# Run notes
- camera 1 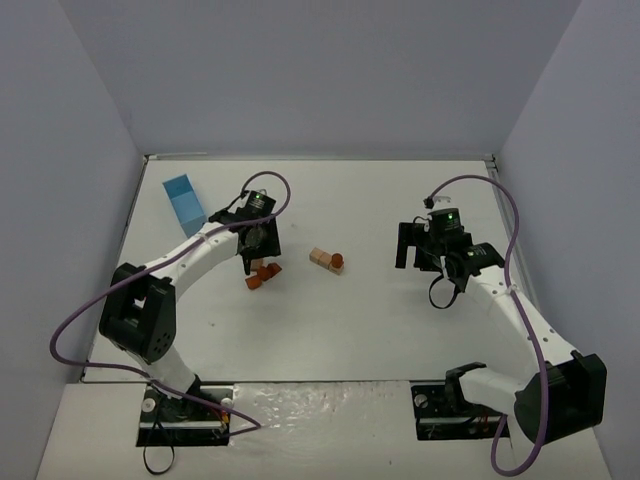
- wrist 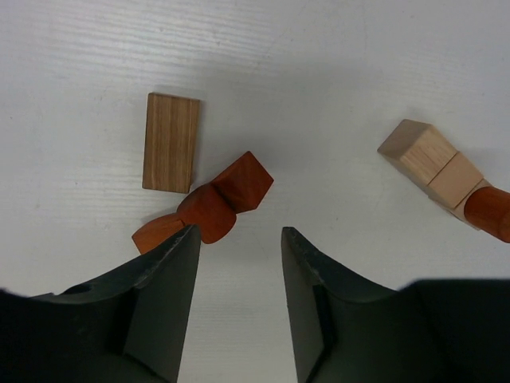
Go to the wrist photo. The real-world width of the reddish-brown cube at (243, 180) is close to 3.5 centimetres.
